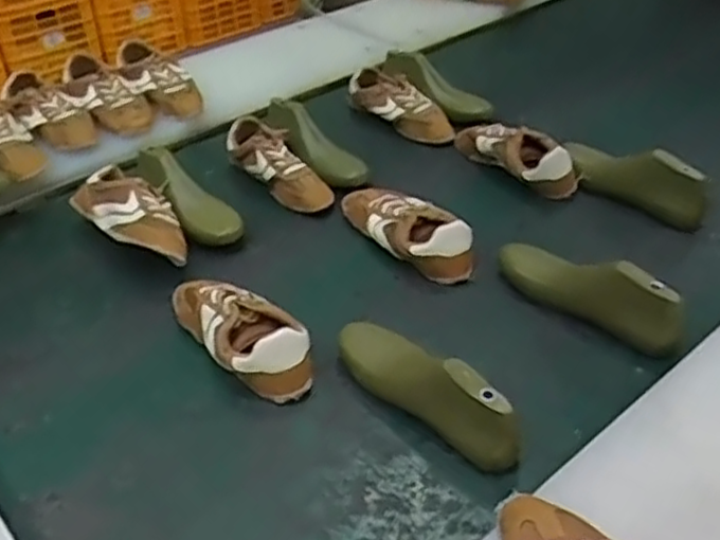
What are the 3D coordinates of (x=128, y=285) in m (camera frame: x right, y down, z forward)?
(-0.305, 0.020, 1.005)

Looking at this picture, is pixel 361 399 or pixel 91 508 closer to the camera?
pixel 91 508

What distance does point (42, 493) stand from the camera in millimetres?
738

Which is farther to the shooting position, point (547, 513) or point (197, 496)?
point (197, 496)

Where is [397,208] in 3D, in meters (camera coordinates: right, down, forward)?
(0.052, -0.086, 1.062)

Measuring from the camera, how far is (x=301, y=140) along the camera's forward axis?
3.985 ft

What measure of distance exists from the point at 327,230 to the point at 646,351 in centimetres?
46.7

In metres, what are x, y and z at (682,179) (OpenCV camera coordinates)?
(0.474, -0.133, 1.121)

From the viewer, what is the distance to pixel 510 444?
735 mm

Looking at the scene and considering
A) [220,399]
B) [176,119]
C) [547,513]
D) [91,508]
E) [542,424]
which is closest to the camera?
[547,513]

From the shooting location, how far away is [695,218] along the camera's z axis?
1222 mm

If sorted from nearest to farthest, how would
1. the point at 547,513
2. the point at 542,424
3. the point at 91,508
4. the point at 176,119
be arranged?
the point at 547,513
the point at 91,508
the point at 542,424
the point at 176,119

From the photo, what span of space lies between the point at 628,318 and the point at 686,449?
209 millimetres

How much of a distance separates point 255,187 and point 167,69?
0.32 meters

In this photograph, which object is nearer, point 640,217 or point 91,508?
point 91,508

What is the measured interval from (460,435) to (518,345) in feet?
0.83

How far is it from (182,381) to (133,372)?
0.07 metres

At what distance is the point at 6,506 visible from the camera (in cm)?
73.1

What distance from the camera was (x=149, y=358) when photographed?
894mm

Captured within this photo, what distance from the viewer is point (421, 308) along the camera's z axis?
1.02 m

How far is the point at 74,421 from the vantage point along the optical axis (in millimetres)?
818

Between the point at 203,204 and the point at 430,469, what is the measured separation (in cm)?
52.9

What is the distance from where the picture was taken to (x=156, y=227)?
99.8 centimetres
